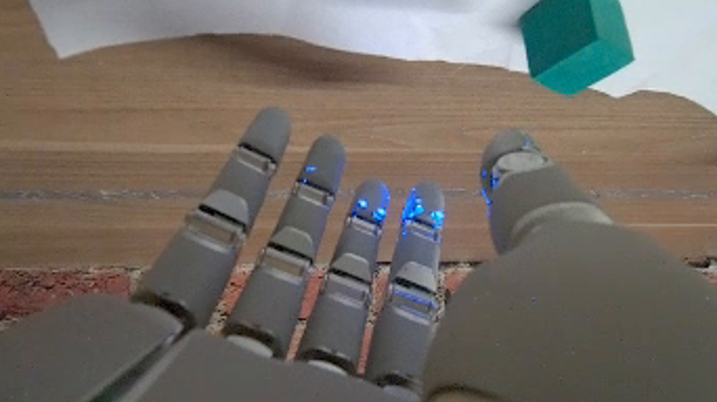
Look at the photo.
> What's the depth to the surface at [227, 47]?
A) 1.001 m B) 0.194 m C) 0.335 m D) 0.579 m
B) 0.194 m
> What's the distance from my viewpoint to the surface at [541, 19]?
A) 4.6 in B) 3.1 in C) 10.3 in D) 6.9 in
D) 6.9 in
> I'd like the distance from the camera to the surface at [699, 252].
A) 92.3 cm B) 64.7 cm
B) 64.7 cm
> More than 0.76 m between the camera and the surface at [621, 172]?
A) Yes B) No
B) No
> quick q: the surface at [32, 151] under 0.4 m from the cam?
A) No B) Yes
B) Yes
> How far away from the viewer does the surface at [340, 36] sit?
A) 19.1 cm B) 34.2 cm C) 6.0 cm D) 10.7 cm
A) 19.1 cm
